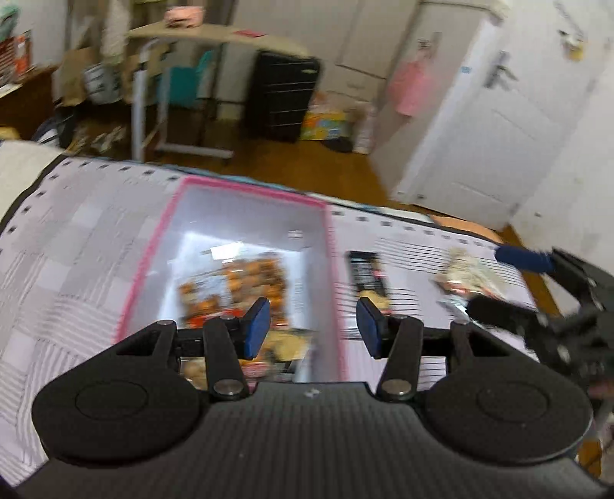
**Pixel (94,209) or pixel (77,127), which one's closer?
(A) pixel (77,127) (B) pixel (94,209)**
(B)

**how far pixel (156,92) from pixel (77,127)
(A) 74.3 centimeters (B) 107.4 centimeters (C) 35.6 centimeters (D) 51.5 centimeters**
(D)

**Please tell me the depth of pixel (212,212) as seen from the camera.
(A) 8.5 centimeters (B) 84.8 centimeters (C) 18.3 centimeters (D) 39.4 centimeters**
(D)

